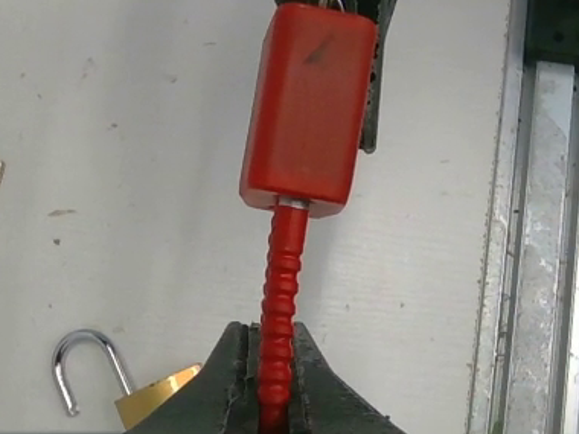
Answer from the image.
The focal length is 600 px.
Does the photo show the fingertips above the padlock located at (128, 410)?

yes

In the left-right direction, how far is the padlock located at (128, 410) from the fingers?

left: 2.9 in

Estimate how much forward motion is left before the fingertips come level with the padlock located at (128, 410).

2.1 in

